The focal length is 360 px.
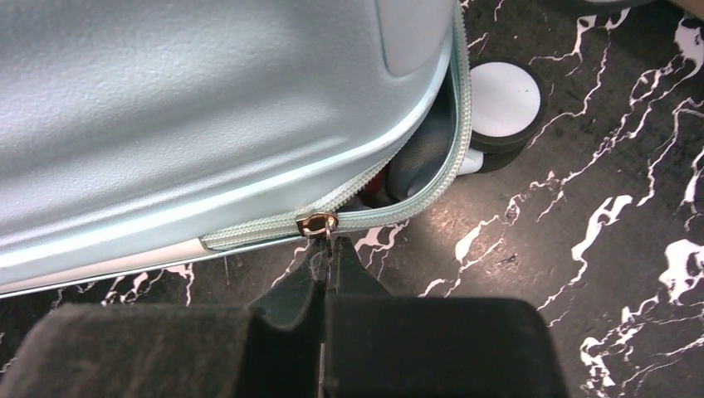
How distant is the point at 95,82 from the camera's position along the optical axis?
0.067 m

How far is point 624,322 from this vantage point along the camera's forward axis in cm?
22.3

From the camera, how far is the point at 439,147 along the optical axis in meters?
0.134

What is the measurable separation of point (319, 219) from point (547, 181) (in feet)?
0.583

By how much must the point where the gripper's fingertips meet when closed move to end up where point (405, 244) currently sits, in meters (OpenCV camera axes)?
(0.044, 0.011, 0.097)

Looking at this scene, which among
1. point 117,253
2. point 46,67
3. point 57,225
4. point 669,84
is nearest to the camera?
point 46,67

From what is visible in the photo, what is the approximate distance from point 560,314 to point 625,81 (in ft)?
0.514

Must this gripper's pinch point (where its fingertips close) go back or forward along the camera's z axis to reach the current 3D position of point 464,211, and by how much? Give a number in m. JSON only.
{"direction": "forward", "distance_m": 0.092}

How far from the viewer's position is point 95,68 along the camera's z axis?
0.065 meters

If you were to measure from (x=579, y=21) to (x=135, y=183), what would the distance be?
27.8 centimetres

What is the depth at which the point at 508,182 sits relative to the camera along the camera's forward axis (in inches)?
9.39

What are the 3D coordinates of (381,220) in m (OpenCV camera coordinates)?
(0.010, 0.006, 0.131)

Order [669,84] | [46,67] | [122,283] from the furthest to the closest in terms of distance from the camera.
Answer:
[122,283] → [669,84] → [46,67]

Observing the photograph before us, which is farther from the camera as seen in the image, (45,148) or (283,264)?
(283,264)

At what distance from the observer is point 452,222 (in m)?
0.242

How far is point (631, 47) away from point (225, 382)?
0.989 feet

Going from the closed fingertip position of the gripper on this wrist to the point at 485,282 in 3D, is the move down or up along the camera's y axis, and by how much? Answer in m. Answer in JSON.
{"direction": "down", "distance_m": 0.035}

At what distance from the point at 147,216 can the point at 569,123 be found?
0.247m

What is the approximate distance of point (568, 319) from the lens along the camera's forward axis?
0.228m

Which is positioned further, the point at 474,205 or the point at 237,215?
the point at 474,205

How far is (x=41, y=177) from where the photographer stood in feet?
0.284

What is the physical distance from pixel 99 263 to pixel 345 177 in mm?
101

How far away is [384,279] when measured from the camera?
247 mm

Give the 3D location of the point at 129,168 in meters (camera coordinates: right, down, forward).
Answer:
(-0.057, -0.009, 0.091)

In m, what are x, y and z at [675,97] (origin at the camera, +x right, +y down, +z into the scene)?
(0.205, -0.067, 0.226)

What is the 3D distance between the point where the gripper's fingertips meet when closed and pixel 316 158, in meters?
0.053

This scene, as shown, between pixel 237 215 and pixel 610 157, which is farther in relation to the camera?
pixel 610 157
